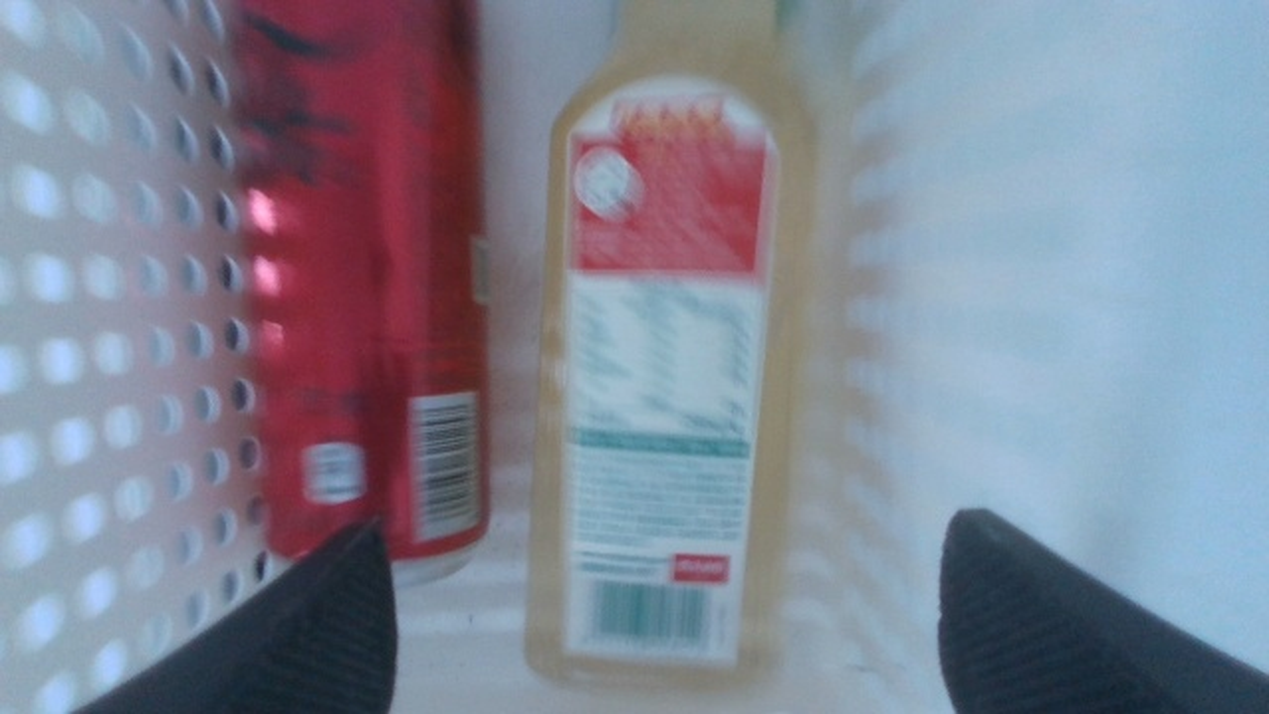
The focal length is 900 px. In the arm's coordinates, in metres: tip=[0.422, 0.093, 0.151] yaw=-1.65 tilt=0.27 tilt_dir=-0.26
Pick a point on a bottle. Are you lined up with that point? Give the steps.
Bottle: pixel (681, 139)
Where the gripper would land: (636, 459)
Offset right in the image ~ 0.012 m
Offset up in the image ~ 0.069 m
Image right, in the arm's axes = (cos(yaw), sin(yaw)) = (cos(-1.65), sin(-1.65)) = (-0.079, -0.997)
Image up, in the arm's axes = (-sin(yaw), cos(yaw)) = (0.997, -0.079)
Move = offset right * image right + offset up * image up = 0.012 * (-0.079, -0.997) + 0.069 * (0.997, -0.079) = (0.068, -0.017) m
New position = tip + move = (0.422, 0.093) + (0.068, -0.017) = (0.490, 0.076) m
Distance to move = sqrt(0.068**2 + (-0.017)**2) = 0.070 m
Lined up (within 0.02 m)? 0.070 >= 0.02, so no
